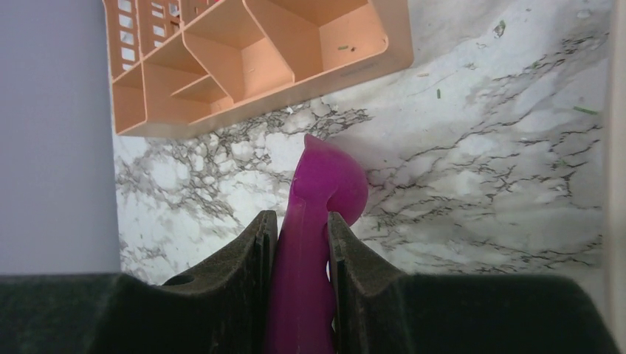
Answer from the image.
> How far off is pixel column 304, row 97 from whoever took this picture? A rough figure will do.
Roughly 12 in.
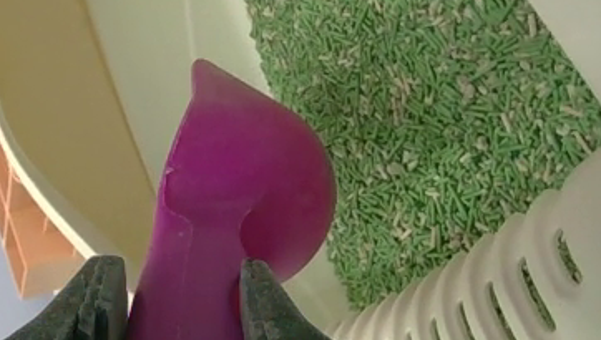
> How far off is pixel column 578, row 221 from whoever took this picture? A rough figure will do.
Roughly 6 in.
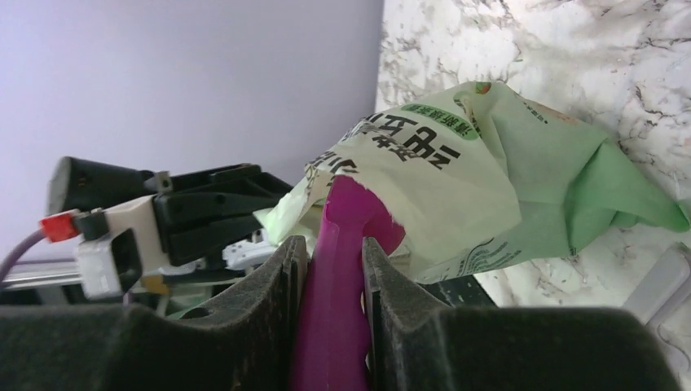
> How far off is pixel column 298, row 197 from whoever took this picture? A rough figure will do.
Roughly 8 in.
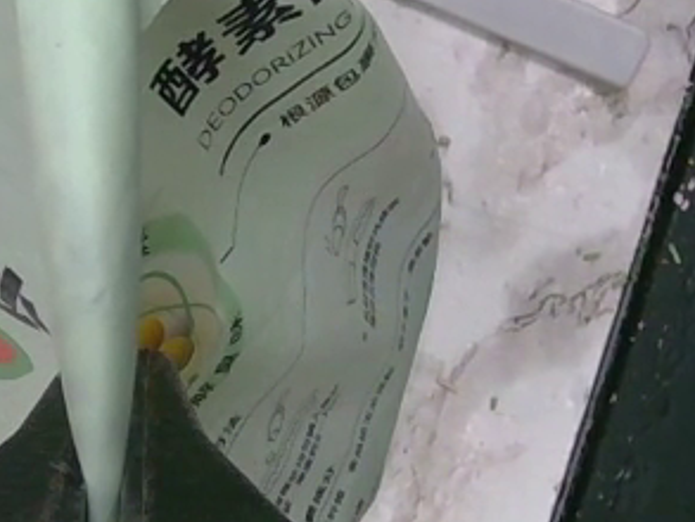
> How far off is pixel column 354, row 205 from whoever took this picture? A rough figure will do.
Roughly 8 in.
